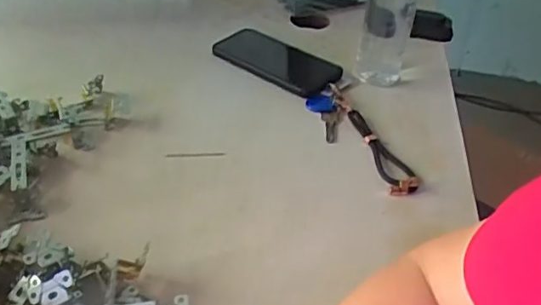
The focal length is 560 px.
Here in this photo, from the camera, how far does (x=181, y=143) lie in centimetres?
60.0

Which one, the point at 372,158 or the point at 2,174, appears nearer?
the point at 2,174

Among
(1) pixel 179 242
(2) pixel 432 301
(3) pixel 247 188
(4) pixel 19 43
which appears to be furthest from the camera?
(4) pixel 19 43

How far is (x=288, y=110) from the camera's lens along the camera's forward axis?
0.68 m

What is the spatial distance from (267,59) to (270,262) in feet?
1.06

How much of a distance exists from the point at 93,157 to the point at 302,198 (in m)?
0.21

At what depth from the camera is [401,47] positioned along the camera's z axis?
721 mm

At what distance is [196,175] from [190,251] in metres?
0.10

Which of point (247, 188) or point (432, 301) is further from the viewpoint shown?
point (247, 188)

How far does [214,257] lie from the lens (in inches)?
18.87

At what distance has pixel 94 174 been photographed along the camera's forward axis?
0.54 m

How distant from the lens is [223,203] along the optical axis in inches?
20.89

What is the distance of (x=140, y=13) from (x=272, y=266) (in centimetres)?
48.4

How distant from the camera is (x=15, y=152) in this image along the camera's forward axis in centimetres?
52.3

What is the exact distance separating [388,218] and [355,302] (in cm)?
17.2

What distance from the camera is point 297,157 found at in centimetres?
59.5

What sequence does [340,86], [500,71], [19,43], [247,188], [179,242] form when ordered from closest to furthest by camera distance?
1. [179,242]
2. [247,188]
3. [340,86]
4. [19,43]
5. [500,71]

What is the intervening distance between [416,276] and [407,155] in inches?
10.50

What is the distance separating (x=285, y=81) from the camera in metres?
0.68

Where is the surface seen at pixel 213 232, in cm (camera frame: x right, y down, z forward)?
(-5.1, 7.2, 50.3)

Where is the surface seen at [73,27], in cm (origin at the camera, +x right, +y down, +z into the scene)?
(-27.6, -17.5, 77.2)

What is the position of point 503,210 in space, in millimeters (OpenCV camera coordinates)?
(138, 34, 338)

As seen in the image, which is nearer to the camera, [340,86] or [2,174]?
[2,174]
